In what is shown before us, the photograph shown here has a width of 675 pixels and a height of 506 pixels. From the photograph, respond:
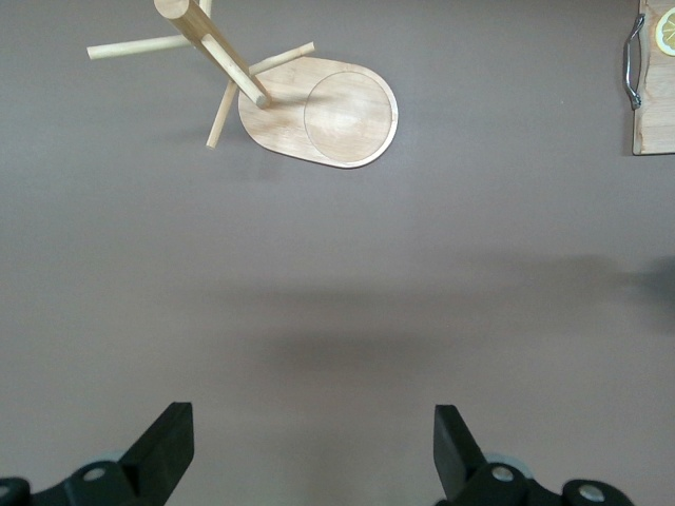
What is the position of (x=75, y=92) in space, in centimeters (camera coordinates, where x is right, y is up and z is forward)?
(-37.4, 23.3, 57.0)

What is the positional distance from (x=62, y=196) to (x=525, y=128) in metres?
0.67

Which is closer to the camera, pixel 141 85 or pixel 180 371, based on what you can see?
pixel 141 85

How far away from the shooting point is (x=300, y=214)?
58.5cm

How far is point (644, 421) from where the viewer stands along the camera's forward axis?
2.007 feet

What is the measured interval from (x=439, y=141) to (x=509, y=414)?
421mm

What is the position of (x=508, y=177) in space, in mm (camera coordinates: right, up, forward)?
(235, 112, 569)

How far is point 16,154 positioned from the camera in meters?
0.58

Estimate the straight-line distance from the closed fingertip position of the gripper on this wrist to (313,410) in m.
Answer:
0.49

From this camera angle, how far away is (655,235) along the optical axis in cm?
57.4

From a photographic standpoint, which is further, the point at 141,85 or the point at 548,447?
the point at 548,447

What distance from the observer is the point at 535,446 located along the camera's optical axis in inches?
24.52

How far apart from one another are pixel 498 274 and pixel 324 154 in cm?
30.2

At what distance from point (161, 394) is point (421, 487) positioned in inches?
16.95

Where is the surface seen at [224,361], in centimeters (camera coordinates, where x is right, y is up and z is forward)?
(-17.7, -15.7, 61.8)

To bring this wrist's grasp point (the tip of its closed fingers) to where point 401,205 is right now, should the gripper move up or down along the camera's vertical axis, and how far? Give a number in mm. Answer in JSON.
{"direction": "up", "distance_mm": 137}

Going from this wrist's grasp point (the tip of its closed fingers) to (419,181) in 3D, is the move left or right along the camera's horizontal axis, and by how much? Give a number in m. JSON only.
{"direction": "right", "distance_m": 0.120}

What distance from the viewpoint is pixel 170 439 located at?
0.13m

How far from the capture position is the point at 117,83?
56.8 centimetres

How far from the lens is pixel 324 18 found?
1.798ft

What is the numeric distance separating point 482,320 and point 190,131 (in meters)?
0.50

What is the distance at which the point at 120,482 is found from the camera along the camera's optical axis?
10.1cm

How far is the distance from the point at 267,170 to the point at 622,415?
25.32 inches

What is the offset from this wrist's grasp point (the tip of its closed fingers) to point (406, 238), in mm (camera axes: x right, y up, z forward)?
(104, 89, 421)

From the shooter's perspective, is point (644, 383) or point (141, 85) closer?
point (141, 85)
